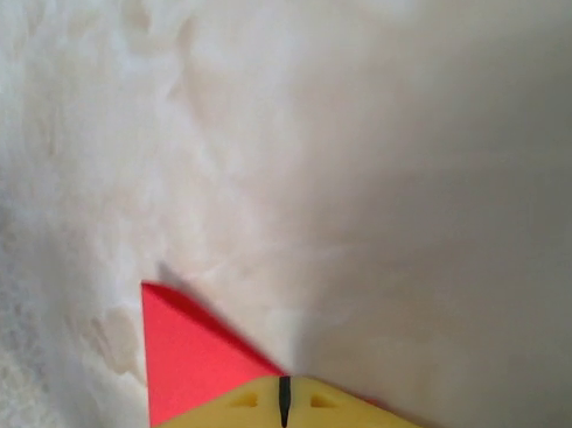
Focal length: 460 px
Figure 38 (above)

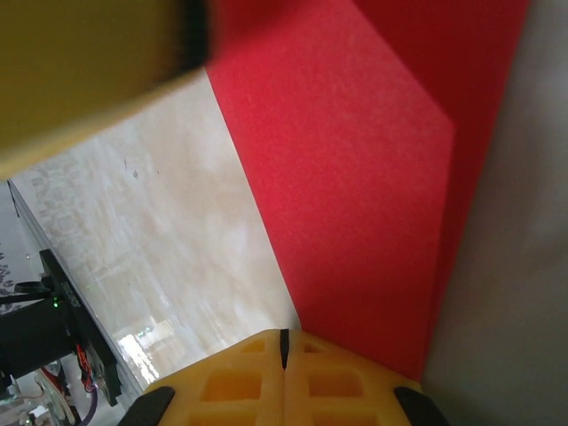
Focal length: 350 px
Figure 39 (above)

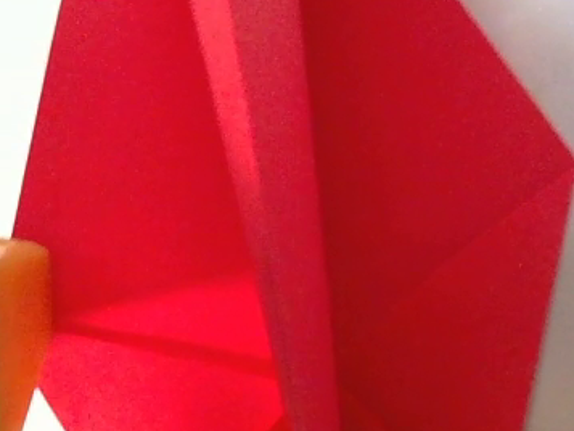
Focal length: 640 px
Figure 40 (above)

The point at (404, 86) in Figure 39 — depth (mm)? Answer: 52
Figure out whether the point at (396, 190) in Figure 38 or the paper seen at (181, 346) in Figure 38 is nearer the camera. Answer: point at (396, 190) in Figure 38
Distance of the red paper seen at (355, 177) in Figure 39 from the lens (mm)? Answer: 63
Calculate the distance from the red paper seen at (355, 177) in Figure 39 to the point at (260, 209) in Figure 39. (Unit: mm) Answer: 31
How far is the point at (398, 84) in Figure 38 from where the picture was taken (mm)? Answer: 65
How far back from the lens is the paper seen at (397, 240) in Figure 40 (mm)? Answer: 95
